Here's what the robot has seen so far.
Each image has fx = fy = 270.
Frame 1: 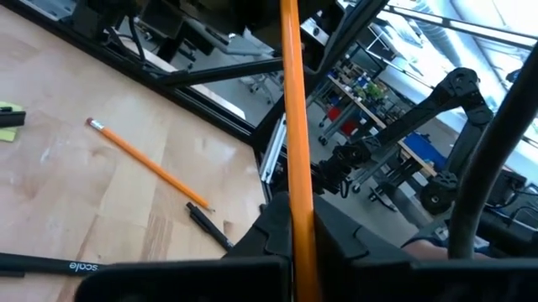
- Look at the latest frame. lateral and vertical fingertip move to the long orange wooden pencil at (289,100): left: 0.3 cm, up: 3.9 cm
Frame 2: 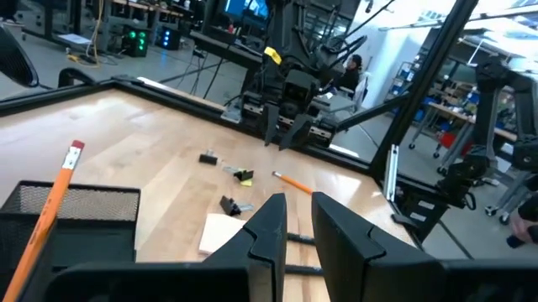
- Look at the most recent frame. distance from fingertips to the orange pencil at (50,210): 14.8 cm
